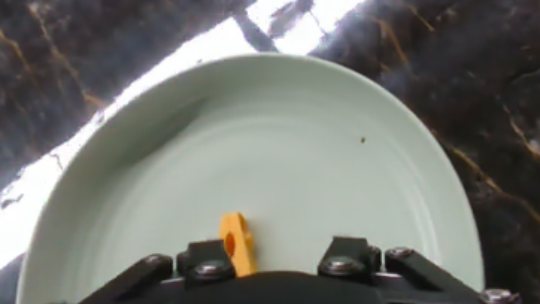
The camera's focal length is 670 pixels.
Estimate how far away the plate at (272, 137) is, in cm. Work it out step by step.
Physical span ≈ 18.3 cm
Edge pixels: (46, 205), (451, 163)
Apparent span = sqrt((451 - 46)^2 + (205 - 163)^2) = 407 px
Distance = focal length * physical span / apparent span = 670 * 18.3 / 407 = 30.1 cm
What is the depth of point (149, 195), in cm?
32.7
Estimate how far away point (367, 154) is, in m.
0.306
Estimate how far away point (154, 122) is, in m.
0.331
